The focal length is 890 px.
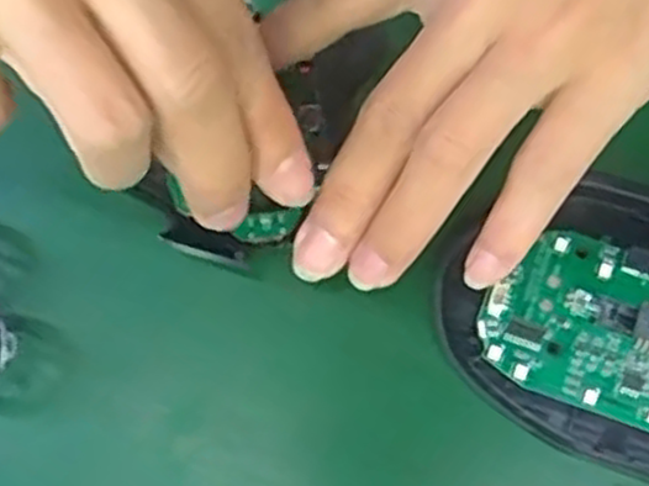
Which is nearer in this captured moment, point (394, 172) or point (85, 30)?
point (85, 30)

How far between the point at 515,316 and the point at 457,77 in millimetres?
69

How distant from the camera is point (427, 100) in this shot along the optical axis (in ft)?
0.690

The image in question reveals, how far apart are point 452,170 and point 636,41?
0.052 m

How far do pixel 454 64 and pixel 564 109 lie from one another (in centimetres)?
2.8

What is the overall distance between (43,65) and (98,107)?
0.042 feet

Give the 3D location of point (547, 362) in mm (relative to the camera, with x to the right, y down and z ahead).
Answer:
(59, 32, 233)

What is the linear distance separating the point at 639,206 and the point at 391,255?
0.078 m

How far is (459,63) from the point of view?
206mm

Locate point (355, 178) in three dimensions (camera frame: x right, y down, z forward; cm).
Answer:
(0.8, -1.6, 22.5)

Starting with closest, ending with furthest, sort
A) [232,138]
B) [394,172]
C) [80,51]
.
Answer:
1. [80,51]
2. [232,138]
3. [394,172]

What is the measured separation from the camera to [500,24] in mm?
198

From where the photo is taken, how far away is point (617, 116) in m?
0.204

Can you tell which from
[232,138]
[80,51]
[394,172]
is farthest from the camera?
[394,172]

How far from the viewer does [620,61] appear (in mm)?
197

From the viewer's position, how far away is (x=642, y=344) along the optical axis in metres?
0.232

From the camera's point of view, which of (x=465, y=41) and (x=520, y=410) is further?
(x=520, y=410)

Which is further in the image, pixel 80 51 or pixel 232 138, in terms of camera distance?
pixel 232 138

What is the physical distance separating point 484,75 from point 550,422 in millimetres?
95

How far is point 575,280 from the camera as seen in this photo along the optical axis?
23.8 cm

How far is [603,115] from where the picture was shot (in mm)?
202

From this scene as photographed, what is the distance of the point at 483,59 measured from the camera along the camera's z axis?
0.204m

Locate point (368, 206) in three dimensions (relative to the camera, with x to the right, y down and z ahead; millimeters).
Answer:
(11, -9, 228)
